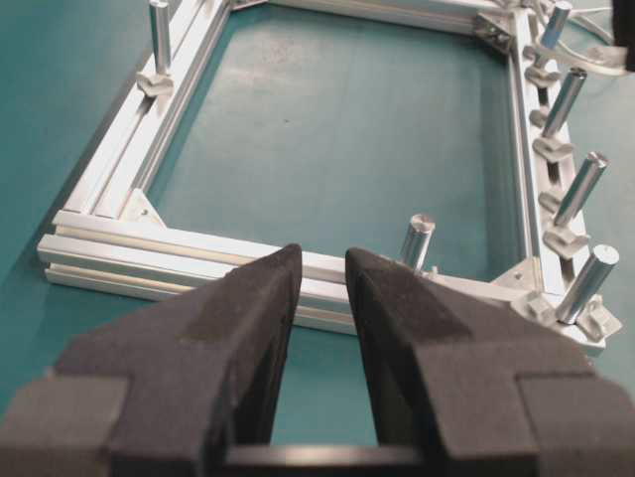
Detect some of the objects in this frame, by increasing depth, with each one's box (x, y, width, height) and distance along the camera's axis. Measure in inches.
1. silver metal peg: [556, 244, 63, 80]; 11.9 in
2. silver metal peg: [400, 214, 36, 59]; 12.6 in
3. silver metal peg: [554, 152, 54, 75]; 13.5 in
4. silver aluminum frame: [38, 0, 551, 334]; 13.9 in
5. silver metal peg: [542, 68, 45, 70]; 15.6 in
6. silver metal peg: [149, 0, 23, 75]; 16.6 in
7. silver metal peg: [535, 1, 37, 68]; 18.3 in

